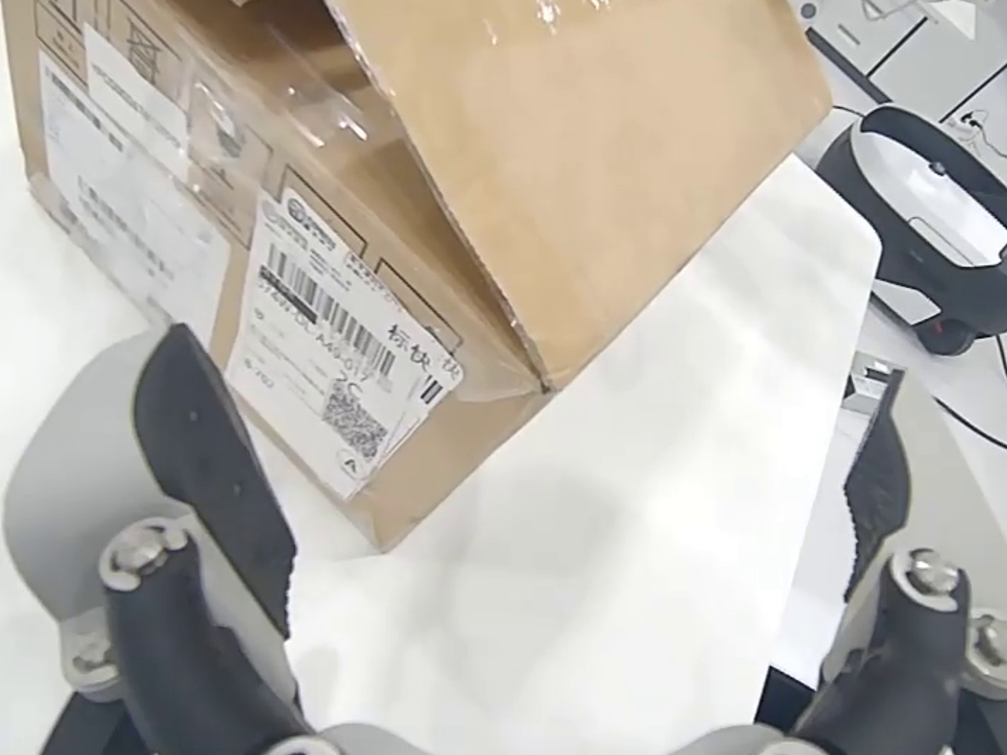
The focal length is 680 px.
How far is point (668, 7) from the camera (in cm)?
27.5
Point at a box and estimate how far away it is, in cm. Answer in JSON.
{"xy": [397, 110], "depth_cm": 16.6}
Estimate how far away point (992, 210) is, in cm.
189.3
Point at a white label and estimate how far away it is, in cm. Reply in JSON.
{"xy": [335, 364], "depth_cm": 22.7}
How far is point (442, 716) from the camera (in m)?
0.272
